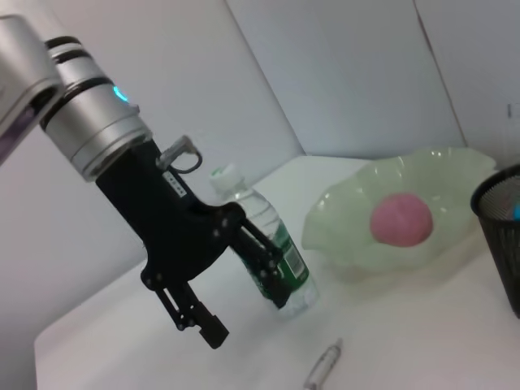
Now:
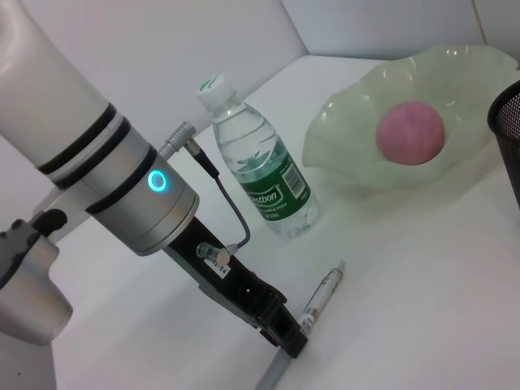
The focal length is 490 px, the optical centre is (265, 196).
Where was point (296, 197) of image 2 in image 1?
[295, 276]
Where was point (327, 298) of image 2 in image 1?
[325, 374]
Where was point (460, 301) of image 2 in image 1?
[452, 374]
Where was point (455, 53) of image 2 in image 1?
[439, 154]
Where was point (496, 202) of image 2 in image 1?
[482, 284]
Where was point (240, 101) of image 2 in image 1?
[248, 187]
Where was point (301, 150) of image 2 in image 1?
[300, 234]
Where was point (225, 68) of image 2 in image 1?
[228, 162]
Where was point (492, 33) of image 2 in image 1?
[472, 138]
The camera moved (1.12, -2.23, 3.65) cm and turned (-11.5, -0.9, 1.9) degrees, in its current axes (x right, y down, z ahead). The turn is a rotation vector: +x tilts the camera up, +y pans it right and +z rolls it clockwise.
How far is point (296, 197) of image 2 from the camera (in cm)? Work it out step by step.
In image 1: (295, 276)
Lens distortion: small
Corrected for the turn = (295, 276) rotated by (11.5, 0.9, -1.9) degrees = (303, 176)
Parallax in y = 176 - 197 = -21 px
Pixels from centre = 176 - 196 = -20 px
Depth = (focal length * move down - pixels from centre * move ahead) / parallax = (490 * (-2.23) - (-20) * 3.65) / (-21) = (-1092.7 - (-73)) / (-21) = -1019.7 / (-21) = 48.6 cm
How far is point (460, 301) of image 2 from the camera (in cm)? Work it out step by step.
In image 1: (452, 374)
Lens distortion: small
Corrected for the turn = (452, 374) rotated by (11.5, 0.9, -1.9) degrees = (455, 264)
Parallax in y = 264 - 301 = -37 px
Pixels from centre = 264 - 196 = 68 px
Depth = (focal length * move down - pixels from centre * move ahead) / parallax = (490 * (-2.23) - 68 * 3.65) / (-37) = (-1092.7 - 248.2) / (-37) = -1340.9 / (-37) = 36.2 cm
